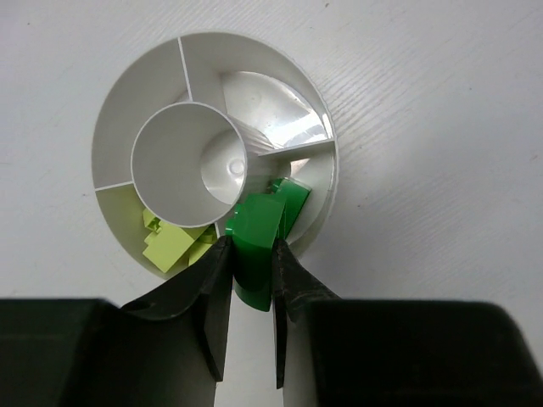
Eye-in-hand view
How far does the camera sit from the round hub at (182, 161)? about 21.9 cm
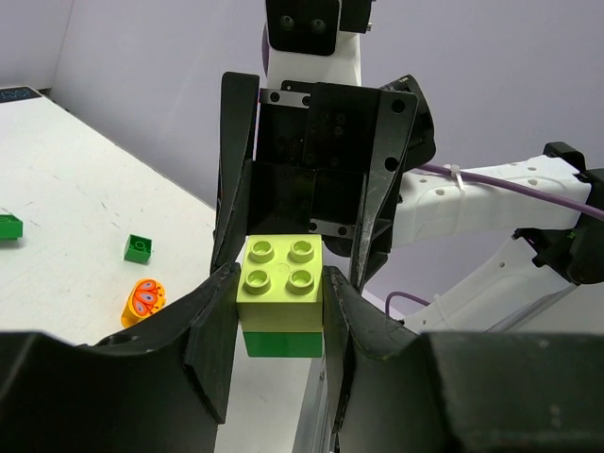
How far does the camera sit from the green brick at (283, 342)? about 15.1 cm
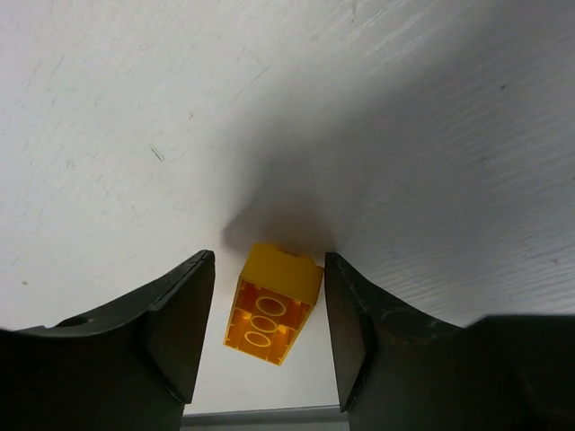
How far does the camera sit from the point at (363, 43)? about 9.1 cm
